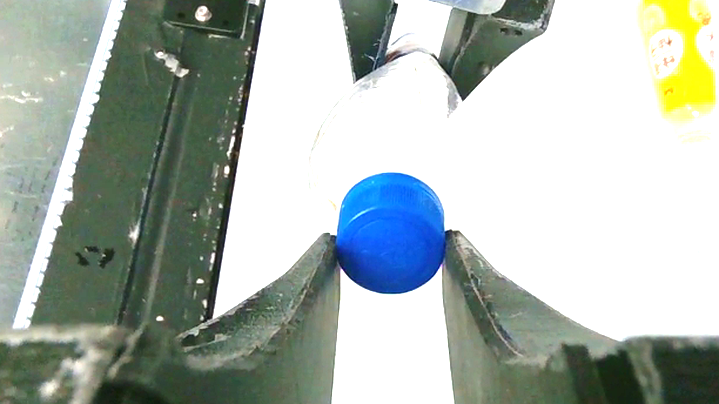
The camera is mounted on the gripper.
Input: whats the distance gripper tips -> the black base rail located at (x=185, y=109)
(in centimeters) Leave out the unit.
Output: 35.1
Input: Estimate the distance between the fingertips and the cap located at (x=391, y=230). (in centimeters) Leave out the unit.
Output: 1.8
